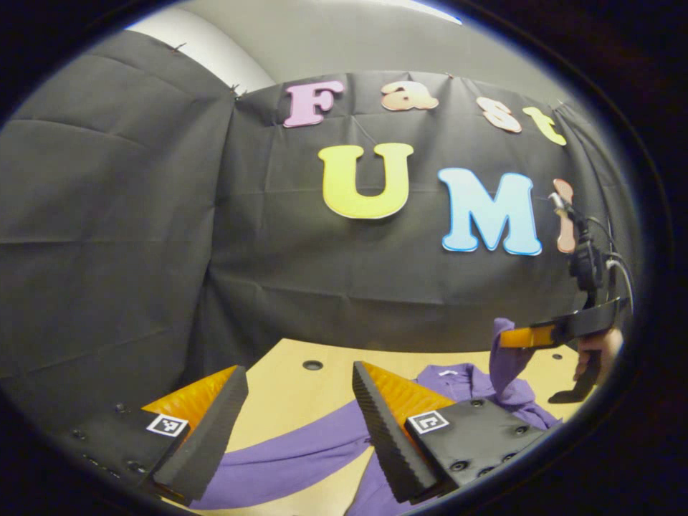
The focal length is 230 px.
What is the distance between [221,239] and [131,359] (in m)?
0.707

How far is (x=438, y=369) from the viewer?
52.9cm

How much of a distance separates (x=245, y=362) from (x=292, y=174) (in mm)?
988

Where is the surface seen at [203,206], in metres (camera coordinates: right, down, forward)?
(-0.643, -0.285, 0.895)

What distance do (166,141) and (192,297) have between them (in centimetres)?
79.6

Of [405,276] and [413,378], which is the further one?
[405,276]

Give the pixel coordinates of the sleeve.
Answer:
(506, 365)

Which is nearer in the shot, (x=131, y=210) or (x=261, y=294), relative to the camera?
(x=131, y=210)

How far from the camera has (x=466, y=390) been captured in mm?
429

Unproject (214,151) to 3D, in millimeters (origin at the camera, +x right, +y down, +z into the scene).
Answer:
(-639, -647, 934)

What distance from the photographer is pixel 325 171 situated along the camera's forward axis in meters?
0.851

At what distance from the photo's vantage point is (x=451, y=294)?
71.4 cm

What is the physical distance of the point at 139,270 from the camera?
0.556m

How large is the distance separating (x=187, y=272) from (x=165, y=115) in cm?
83.1

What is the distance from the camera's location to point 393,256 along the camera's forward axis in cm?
76.4

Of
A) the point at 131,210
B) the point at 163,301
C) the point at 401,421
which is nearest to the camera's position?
the point at 401,421

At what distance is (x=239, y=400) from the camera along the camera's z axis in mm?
109

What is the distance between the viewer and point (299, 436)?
0.282 m
